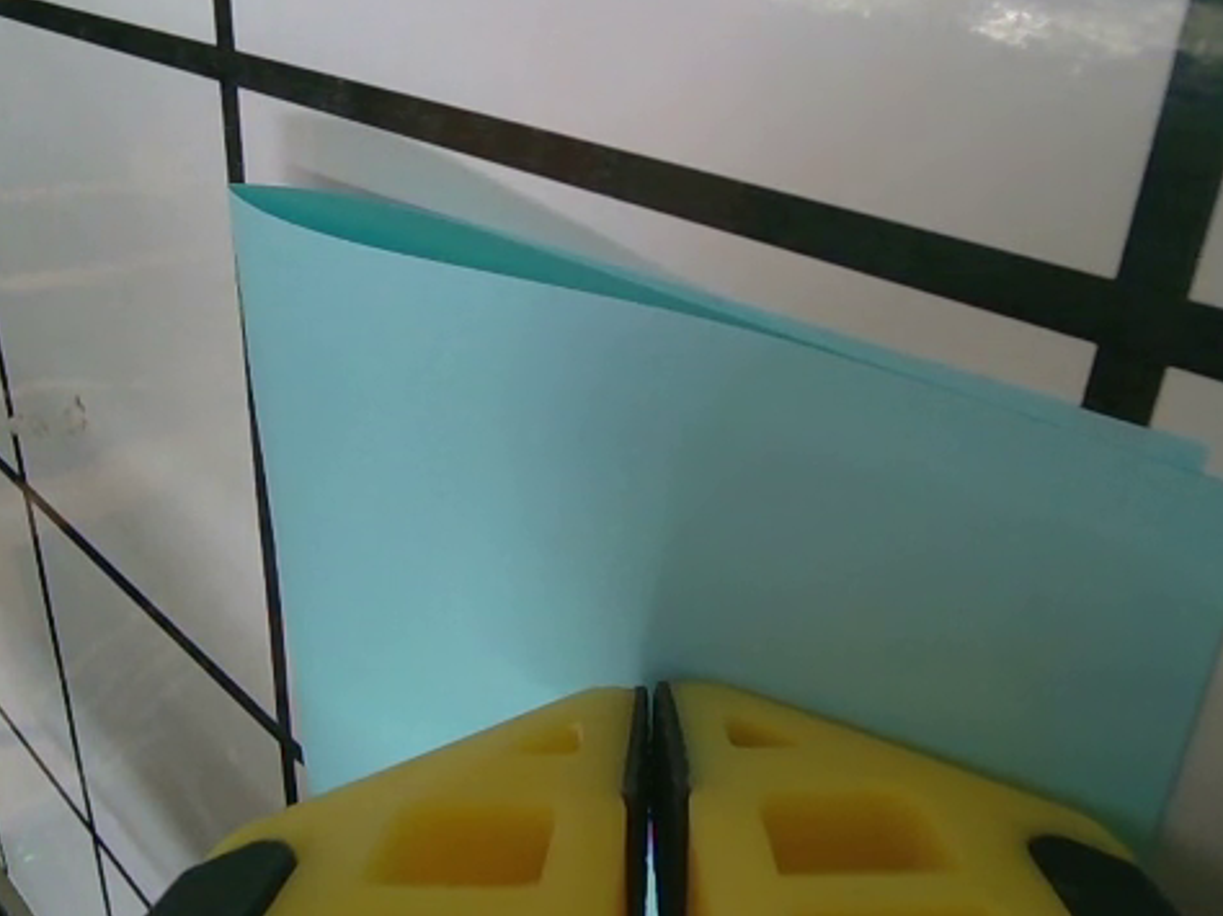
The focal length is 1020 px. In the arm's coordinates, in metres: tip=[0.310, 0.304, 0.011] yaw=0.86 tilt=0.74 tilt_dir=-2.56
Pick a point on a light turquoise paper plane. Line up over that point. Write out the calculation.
Light turquoise paper plane: pixel (561, 476)
Where the gripper would land: (668, 728)
Gap right in the picture ≈ -0.010 m
Gap up in the picture ≈ 0.023 m
Picture right, in the arm's axes = (cos(yaw), sin(yaw)) = (cos(0.86), sin(0.86)) = (0.652, 0.758)
Picture up, in the arm's axes = (-sin(yaw), cos(yaw)) = (-0.758, 0.652)
Move = gap right × picture right + gap up × picture up = -0.010 × (0.652, 0.758) + 0.023 × (-0.758, 0.652) = (-0.024, 0.007) m
Target = tip + move = (0.310, 0.304) + (-0.024, 0.007) = (0.286, 0.311) m
Distance to move = √((-0.024)² + 0.007²) = 0.025 m
Lined up before the move (within 0.02 m)? 0.025 ≥ 0.02, so no
